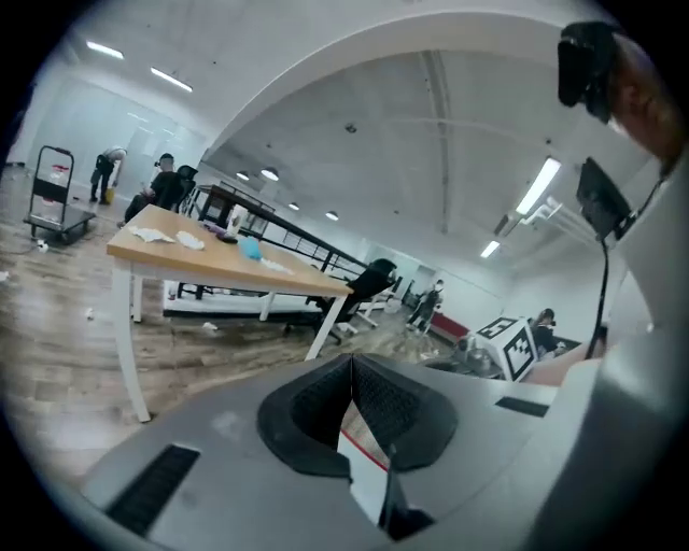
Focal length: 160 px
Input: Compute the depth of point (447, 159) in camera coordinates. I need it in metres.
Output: 2.38 m
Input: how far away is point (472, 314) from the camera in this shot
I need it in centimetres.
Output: 437 cm
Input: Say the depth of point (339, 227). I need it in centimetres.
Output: 567 cm
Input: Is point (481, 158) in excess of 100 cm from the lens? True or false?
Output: true
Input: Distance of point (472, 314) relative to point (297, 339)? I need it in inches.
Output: 208 in
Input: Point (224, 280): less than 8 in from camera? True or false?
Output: false
